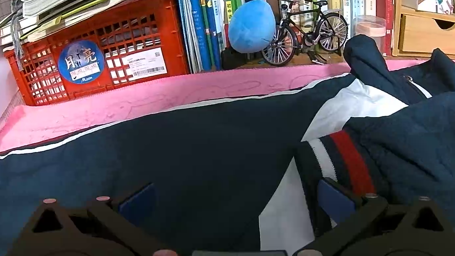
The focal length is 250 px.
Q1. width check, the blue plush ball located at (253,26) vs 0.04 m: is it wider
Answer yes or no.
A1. yes

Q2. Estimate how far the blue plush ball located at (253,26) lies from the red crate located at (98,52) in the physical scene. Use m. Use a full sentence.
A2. Going straight from the red crate located at (98,52) to the blue plush ball located at (253,26) covers 0.244 m.

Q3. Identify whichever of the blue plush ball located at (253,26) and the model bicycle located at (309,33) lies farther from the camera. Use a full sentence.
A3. Out of the blue plush ball located at (253,26) and the model bicycle located at (309,33), the one further from the camera is the model bicycle.

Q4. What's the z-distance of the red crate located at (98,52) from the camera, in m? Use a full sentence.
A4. The red crate located at (98,52) has a depth from the camera of 0.334 m.

